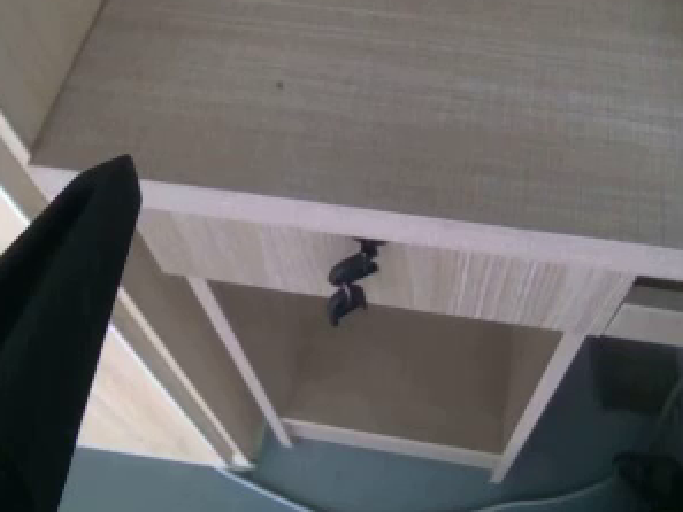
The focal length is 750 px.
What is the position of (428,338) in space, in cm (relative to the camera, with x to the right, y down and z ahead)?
(11.1, 10.4, 94.2)

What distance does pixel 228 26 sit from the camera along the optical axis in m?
0.42

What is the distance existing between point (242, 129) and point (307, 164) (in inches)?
1.59

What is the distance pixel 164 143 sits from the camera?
38.0 centimetres

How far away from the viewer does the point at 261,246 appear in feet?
1.43

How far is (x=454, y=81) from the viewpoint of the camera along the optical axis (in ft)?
1.28

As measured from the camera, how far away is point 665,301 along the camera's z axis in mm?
433

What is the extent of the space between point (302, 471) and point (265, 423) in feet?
0.27

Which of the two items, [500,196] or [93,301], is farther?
[500,196]

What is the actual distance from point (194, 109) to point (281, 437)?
656 millimetres

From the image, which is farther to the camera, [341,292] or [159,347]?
[159,347]

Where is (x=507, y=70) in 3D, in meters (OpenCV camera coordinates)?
(0.090, -0.100, 0.393)

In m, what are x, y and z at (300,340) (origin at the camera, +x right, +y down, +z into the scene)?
(-0.050, 0.106, 0.940)

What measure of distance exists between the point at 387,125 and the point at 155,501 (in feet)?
2.58

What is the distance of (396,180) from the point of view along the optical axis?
364mm

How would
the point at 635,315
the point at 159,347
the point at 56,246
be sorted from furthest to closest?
the point at 159,347 > the point at 635,315 > the point at 56,246

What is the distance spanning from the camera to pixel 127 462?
1031 millimetres

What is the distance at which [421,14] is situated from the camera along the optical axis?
16.31 inches

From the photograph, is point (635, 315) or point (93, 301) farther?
point (635, 315)

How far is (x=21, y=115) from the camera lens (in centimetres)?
37.0

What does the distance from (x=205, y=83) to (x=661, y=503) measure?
2.771ft

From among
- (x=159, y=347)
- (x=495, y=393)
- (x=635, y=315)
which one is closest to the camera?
(x=635, y=315)

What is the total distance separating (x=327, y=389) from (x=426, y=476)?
0.20 m
